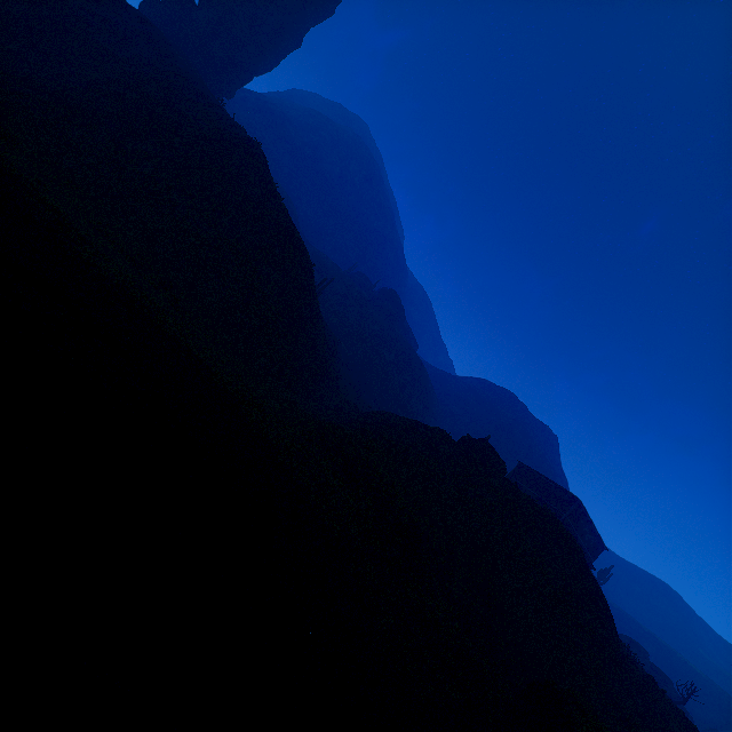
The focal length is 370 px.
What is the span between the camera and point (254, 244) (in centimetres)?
2616

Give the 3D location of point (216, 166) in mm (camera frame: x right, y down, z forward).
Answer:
(-11056, -14783, 27109)

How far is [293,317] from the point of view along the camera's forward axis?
1134 inches

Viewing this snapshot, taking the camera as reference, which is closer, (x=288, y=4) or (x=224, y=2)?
(x=224, y=2)

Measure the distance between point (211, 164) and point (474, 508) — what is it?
29.7 m

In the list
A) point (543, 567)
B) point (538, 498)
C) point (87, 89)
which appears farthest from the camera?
point (538, 498)

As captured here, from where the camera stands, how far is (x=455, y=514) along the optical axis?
20.9 meters

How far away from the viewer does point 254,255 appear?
2589 cm

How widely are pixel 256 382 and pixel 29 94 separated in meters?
18.6

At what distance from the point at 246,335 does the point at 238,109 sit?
79.1 m

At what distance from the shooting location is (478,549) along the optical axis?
19781 millimetres

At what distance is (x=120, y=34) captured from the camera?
29828mm

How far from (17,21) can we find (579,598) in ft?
159

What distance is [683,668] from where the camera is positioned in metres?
68.1

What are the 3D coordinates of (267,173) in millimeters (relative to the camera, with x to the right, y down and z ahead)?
(-8701, -16949, 32188)

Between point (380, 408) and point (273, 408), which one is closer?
point (273, 408)

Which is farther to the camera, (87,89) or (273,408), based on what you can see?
(87,89)

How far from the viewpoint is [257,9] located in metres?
47.3

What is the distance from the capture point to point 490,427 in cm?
7744

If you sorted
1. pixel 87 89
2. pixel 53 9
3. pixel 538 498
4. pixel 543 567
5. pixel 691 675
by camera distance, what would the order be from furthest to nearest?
pixel 691 675, pixel 538 498, pixel 53 9, pixel 87 89, pixel 543 567

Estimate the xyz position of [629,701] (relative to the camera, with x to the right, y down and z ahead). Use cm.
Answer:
(1428, 1819, 1983)

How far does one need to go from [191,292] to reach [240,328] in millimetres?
3618

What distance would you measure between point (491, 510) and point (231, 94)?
6162 centimetres
